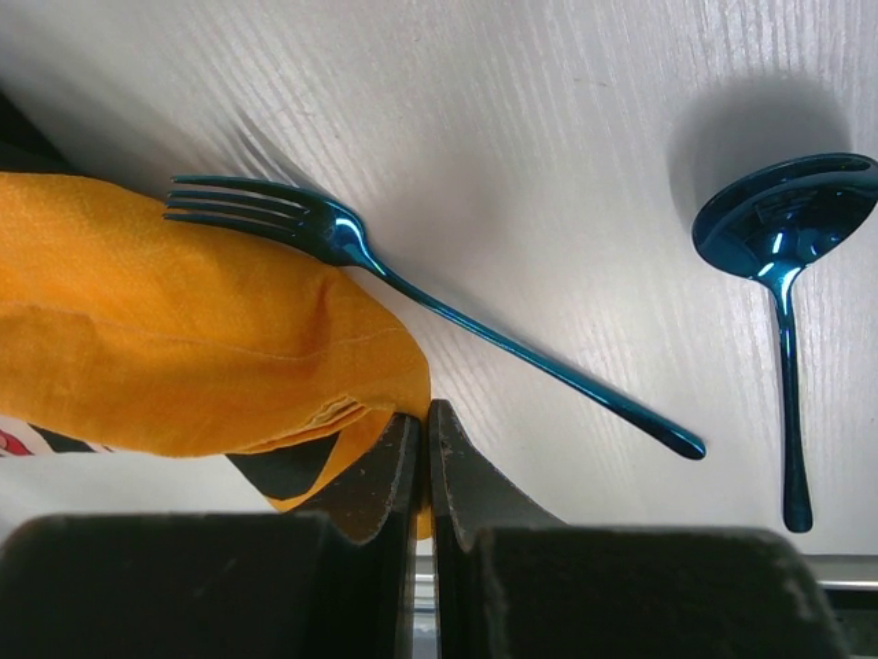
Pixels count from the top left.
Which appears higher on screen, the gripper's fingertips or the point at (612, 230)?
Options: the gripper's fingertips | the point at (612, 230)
the point at (612, 230)
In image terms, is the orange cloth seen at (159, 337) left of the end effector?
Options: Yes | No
Yes
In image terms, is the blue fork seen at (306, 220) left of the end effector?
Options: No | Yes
Yes
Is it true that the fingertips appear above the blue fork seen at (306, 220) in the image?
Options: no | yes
no
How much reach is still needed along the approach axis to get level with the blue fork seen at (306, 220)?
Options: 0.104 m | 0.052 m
0.052 m
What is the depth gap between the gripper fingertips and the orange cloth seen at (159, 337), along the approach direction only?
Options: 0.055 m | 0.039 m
0.039 m
